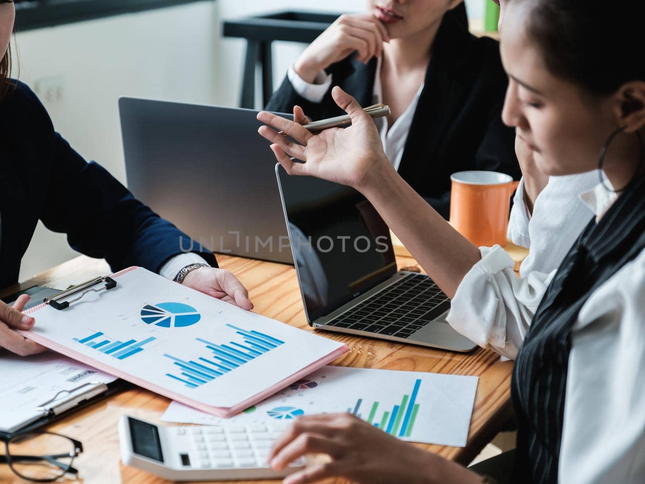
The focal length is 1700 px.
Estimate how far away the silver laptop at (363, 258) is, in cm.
200.0
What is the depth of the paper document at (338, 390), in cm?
177.2
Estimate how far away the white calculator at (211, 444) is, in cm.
168.2
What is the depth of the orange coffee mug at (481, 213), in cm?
217.0
